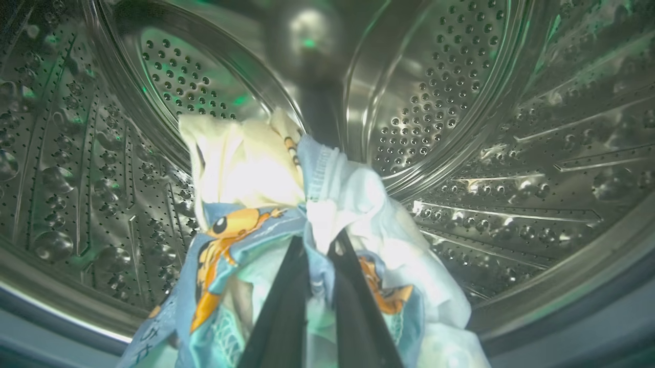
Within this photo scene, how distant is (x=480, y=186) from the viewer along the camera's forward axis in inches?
10.64

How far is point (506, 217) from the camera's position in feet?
0.759

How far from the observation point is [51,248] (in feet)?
0.597

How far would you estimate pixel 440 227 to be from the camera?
281 mm
